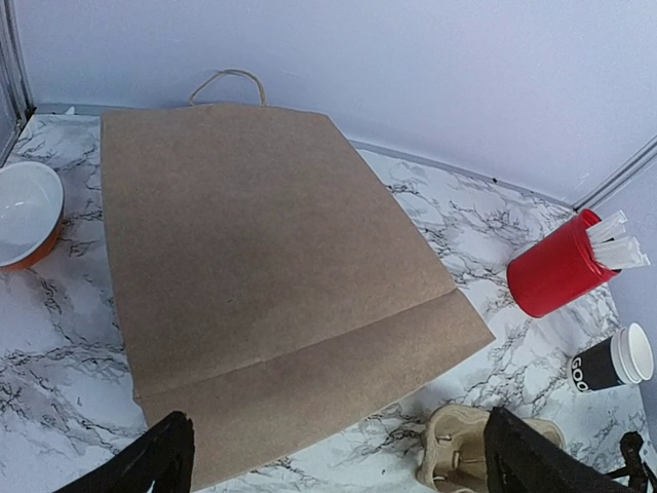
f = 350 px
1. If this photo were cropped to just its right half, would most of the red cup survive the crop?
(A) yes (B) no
A
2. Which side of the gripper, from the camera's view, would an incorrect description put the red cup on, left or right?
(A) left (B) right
A
